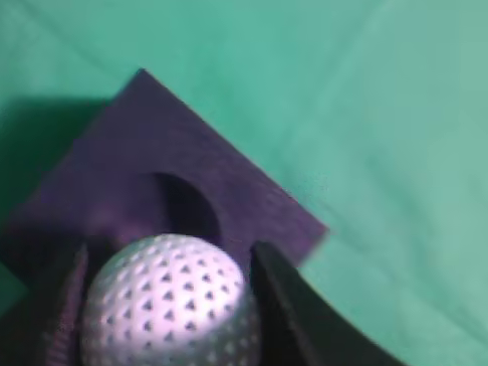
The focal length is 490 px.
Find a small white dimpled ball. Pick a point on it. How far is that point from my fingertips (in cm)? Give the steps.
Where the fingertips would meet: pixel (167, 240), depth ≈ 12.1 cm
Small white dimpled ball: pixel (173, 328), depth ≈ 9.4 cm
Forward = object depth − fingertip depth = 9.4 − 12.1 = -2.7 cm
Right of the fingertips ≈ 0.1 cm
Down from the fingertips ≈ 1.1 cm
Straight-line distance = √(forward² + right² + down²) = √((-2.7)² + 0.1² + 1.1²) = 2.9 cm
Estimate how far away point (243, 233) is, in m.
0.157
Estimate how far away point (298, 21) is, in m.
0.251
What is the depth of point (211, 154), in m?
0.160
